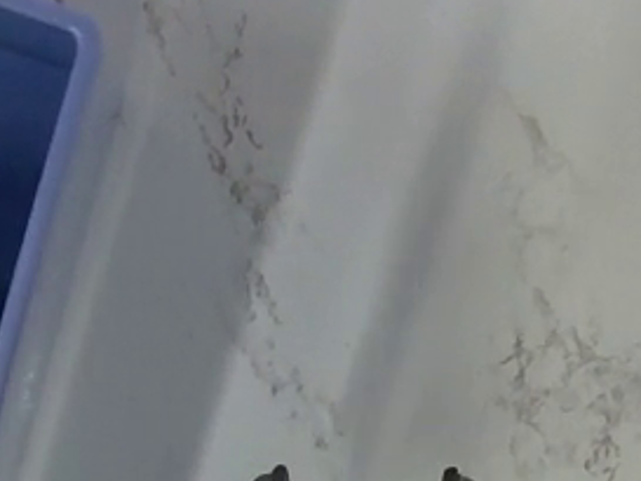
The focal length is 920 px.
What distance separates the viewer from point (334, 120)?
0.178 meters

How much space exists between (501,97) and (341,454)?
7.7cm

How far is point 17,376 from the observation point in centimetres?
17.6

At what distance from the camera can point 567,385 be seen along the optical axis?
186 millimetres

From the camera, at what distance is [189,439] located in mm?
180

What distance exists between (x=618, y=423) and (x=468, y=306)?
4.2 cm

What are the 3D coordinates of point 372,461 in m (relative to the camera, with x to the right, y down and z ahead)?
(0.011, 0.045, 0.183)

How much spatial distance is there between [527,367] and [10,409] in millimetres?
102

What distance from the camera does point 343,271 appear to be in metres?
0.180

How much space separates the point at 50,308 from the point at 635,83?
121 mm

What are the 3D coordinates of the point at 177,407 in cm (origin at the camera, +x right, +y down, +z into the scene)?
(-2.8, 3.3, 17.9)

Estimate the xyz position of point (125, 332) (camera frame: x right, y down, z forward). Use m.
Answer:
(-0.037, 0.018, 0.177)

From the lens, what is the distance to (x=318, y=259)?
0.588ft

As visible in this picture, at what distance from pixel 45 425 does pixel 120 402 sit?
0.015 metres

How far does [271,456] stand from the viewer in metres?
0.181

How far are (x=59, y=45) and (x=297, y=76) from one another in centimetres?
4.2

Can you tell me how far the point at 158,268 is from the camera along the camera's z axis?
17.7cm

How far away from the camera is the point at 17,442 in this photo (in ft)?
0.580
